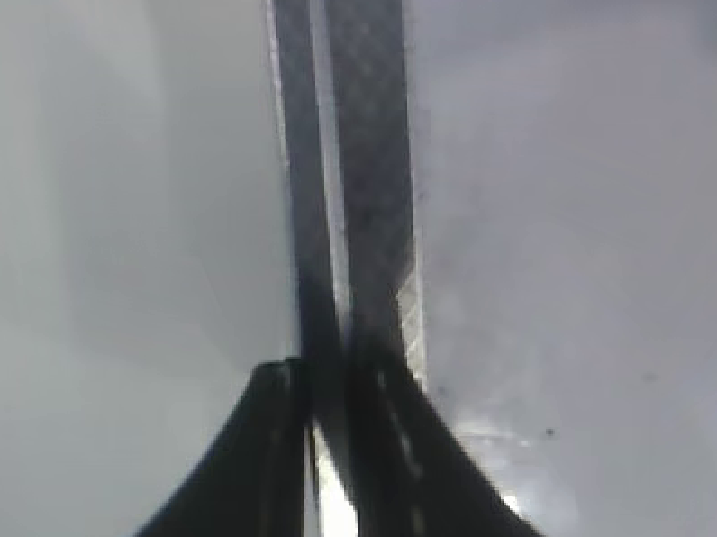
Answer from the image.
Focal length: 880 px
Which is further off, point (413, 471) or point (561, 130)?
point (561, 130)
How far does point (249, 49) lie from the point of view of this shot in cm?
11.0
Estimate how far from the lens point (265, 420) is. (Unit: cm)
10.0
How far from the camera would you say point (137, 42) is in cm?
11.2
Estimate depth: point (395, 11). (Unit: cm)
10.8
Distance from point (249, 49) to point (561, 130) in cm?
4.2
Tell me how far into the scene point (163, 118) sits, measured from the camera. (Unit: cm)
11.5
Measure the straight-line distance from point (413, 471) to point (163, 118). (Unit: cm)
5.6
